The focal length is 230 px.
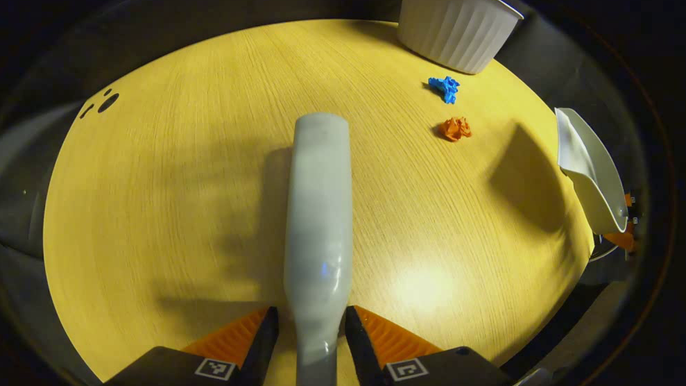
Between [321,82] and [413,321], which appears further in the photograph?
[321,82]

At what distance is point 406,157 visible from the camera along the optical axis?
195 millimetres

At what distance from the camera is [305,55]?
0.229m

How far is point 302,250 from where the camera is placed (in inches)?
4.01

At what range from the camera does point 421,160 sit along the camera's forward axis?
197 mm

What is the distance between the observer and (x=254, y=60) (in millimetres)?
215

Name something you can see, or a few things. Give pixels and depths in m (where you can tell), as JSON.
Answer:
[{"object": "wooden desktop", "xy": [176, 199], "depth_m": 0.142}, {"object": "dustpan", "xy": [589, 168]}, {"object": "pale grey broom", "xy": [318, 220], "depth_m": 0.107}]

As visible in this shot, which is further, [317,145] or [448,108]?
[448,108]

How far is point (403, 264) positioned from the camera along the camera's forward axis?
158 millimetres

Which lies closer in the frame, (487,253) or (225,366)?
(225,366)

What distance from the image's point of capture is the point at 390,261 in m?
0.157

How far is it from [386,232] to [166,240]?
17.5 centimetres

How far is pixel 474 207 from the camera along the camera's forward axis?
0.189 meters

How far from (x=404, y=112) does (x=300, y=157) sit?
0.151 metres

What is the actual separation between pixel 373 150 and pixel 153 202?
0.199m

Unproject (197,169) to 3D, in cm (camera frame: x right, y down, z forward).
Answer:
(-12.0, -2.6, 15.6)

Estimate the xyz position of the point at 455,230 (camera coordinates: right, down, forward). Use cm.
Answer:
(10.1, 3.4, 17.6)

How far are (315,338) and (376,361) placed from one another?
1.42 inches
